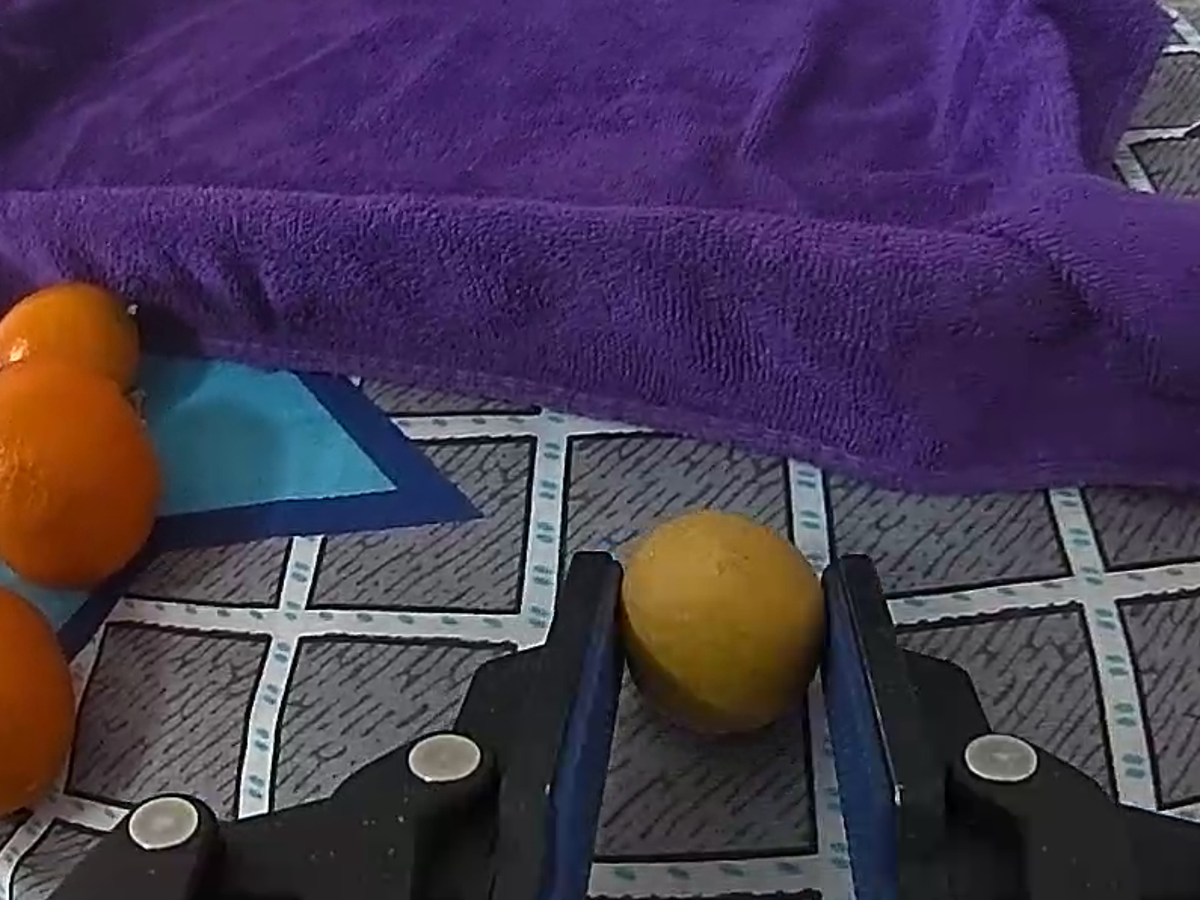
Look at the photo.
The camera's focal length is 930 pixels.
Q1. What's the grasp width for the yellow lemon at 722,618? Use a full sentence.
A1. For the yellow lemon at 722,618, the width is 2.3 cm.

Q2. If I'm looking through this camera, how far away is the yellow lemon at 722,618? Use a full sentence.
A2. The camera sees the yellow lemon at 722,618 at a depth of 10.1 cm.

Q3. What's the as-the-crow-flies distance from the purple towel at 612,133 to the yellow lemon at 722,618? Use a full sentence.
A3. The distance separating the purple towel at 612,133 and the yellow lemon at 722,618 is roughly 13.8 cm.

